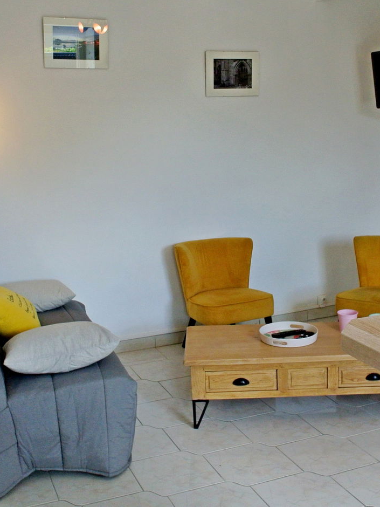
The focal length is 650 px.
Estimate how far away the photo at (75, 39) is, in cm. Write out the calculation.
Edge pixels: (42, 42), (107, 42)
Physical size ≈ 39.8 cm
Size in the image = 107 − 42 = 65 px
Depth = focal length × physical size ÷ size in the image = 650 × 39.8 ÷ 65 = 398.0 cm
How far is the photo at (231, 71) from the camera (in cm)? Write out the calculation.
Edge pixels: (205, 72), (258, 72)
Physical size ≈ 36.5 cm
Size in the image = 258 − 205 = 53 px
Depth = focal length × physical size ÷ size in the image = 650 × 36.5 ÷ 53 = 447.6 cm
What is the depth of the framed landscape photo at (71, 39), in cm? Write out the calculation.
Edge pixels: (43, 42), (107, 42)
Physical size ≈ 39.8 cm
Size in the image = 107 − 43 = 64 px
Depth = focal length × physical size ÷ size in the image = 650 × 39.8 ÷ 64 = 404.2 cm
